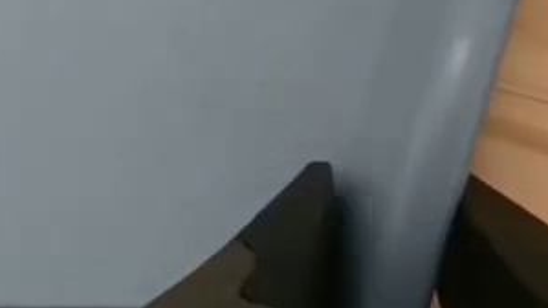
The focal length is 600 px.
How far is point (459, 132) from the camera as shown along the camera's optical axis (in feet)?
0.287

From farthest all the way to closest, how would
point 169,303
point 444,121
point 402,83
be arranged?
point 402,83
point 444,121
point 169,303

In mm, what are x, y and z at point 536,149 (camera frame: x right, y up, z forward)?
(50, 1, 111)

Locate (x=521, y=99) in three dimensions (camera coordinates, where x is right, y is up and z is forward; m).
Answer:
(0.048, 0.010, 0.112)

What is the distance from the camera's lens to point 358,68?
0.116 m

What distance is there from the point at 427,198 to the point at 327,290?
21 mm

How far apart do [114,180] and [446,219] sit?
0.070m

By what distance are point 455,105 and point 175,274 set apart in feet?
0.221

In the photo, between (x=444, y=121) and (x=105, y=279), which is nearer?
(x=444, y=121)

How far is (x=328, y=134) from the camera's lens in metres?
0.117

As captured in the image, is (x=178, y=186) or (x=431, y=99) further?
(x=178, y=186)

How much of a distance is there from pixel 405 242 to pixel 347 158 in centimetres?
2.9

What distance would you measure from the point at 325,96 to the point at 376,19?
0.060ft

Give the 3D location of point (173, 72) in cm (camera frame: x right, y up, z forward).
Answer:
(-2.1, 1.7, 12.5)

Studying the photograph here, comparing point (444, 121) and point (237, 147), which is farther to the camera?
point (237, 147)

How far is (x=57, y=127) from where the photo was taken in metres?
0.130

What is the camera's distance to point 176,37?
0.125 metres

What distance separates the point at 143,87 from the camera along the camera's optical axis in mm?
126

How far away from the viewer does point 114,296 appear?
128 millimetres

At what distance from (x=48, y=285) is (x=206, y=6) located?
6.7cm

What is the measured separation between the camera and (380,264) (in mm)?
88

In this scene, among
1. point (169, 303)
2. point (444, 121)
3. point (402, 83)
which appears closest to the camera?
point (169, 303)

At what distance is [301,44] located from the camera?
0.119 meters
